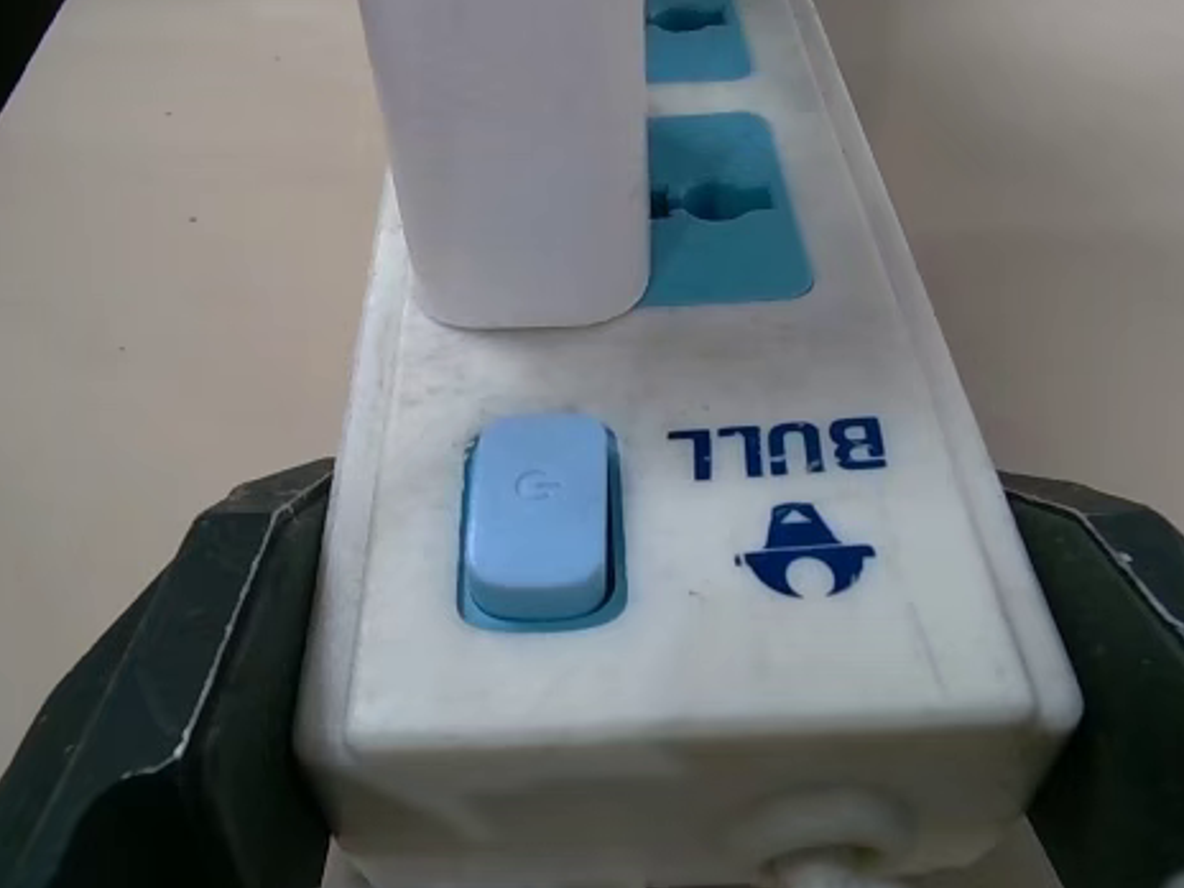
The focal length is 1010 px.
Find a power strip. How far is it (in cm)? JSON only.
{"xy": [828, 664], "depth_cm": 6.9}
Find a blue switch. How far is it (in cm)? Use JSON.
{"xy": [544, 475], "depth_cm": 7.6}
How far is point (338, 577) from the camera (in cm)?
7.5
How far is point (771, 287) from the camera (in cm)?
9.2
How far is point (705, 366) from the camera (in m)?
0.086
